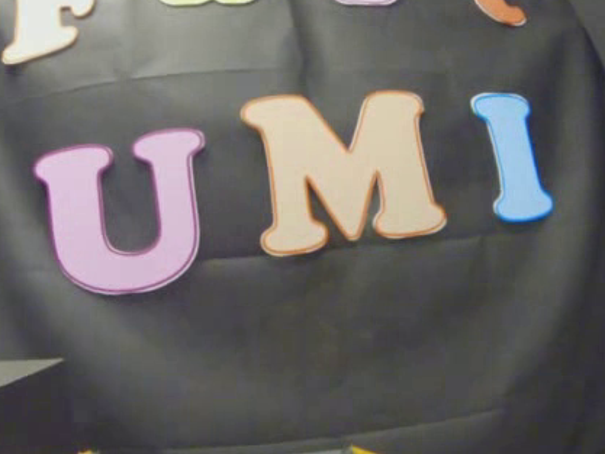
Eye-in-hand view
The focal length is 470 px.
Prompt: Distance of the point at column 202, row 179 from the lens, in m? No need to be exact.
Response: 0.77 metres, roughly.

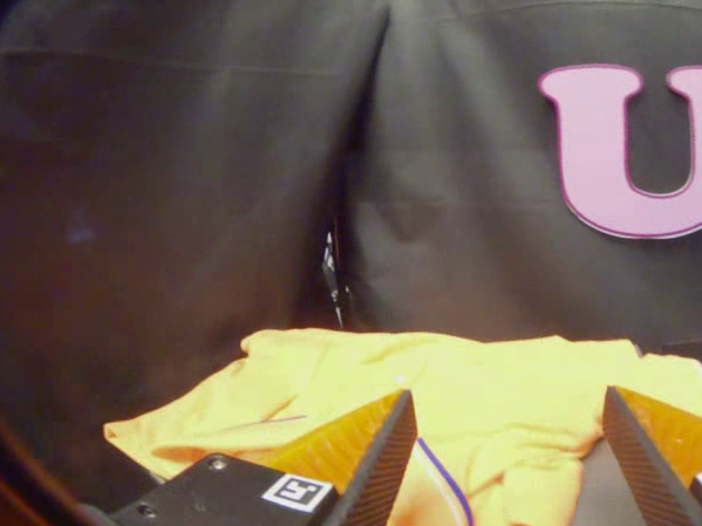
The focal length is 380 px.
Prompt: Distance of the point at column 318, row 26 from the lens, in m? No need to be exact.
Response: 0.50 metres, roughly.

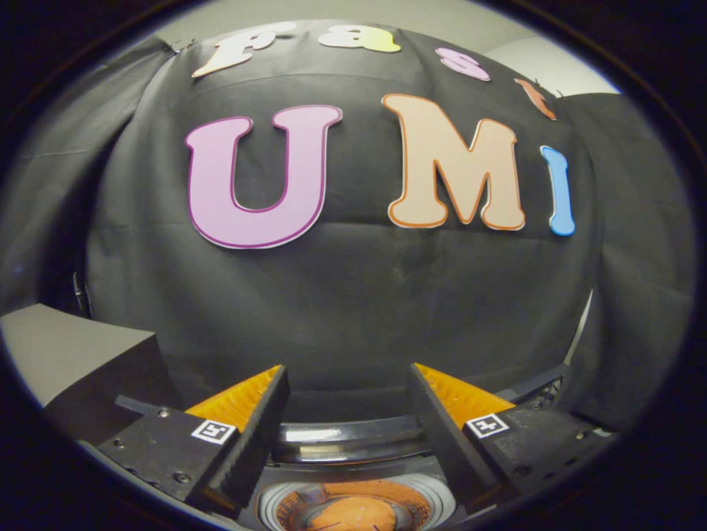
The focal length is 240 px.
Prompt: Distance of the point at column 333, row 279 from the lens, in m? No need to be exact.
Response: 0.40 metres, roughly.

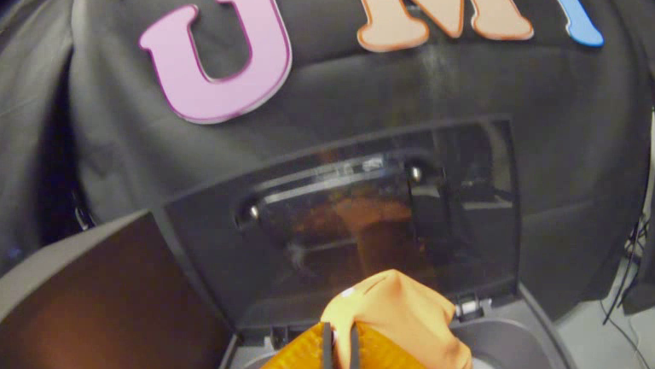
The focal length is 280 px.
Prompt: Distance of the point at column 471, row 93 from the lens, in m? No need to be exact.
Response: 0.37 metres, roughly.

